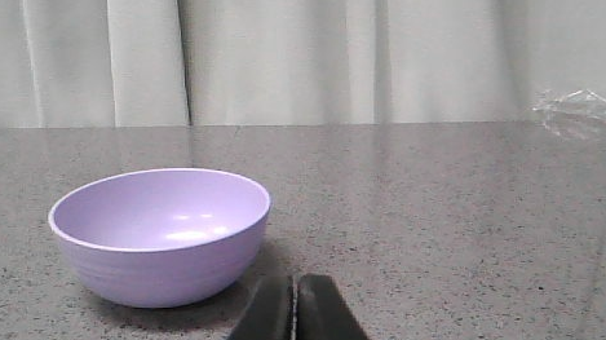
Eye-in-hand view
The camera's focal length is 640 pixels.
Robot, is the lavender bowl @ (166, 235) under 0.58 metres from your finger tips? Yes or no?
yes
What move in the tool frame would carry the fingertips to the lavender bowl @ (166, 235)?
left by 0.087 metres, down by 0.135 metres and forward by 0.300 metres
